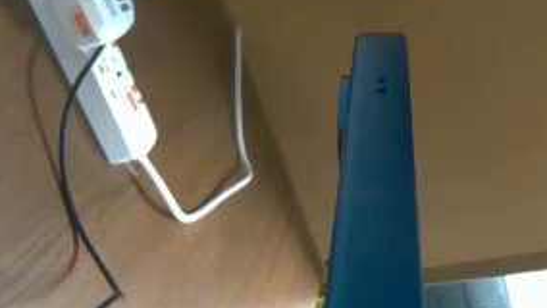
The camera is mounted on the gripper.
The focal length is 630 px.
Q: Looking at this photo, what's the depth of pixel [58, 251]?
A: Close to 49.5 cm.
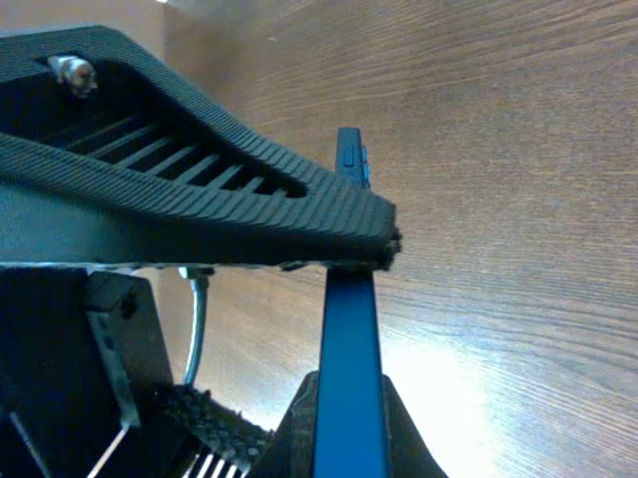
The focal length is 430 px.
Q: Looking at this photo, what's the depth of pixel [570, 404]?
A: Close to 21.9 cm.
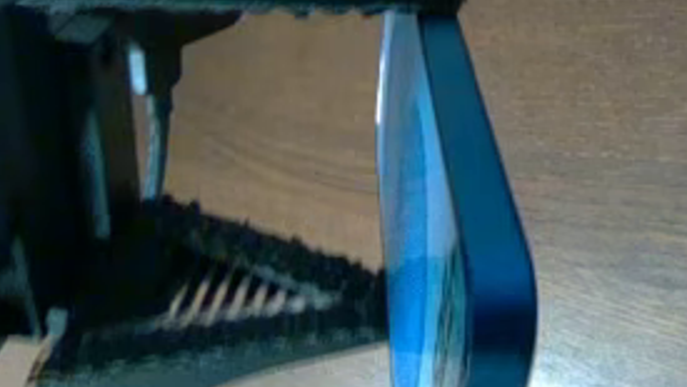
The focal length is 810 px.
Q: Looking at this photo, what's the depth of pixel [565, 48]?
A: Close to 33.3 cm.
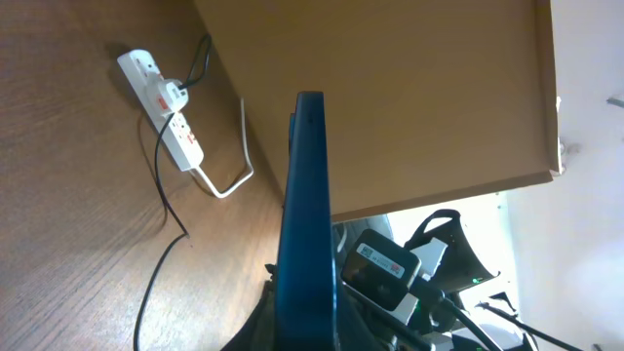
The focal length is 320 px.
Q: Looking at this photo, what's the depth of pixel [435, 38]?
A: Close to 75.1 cm.
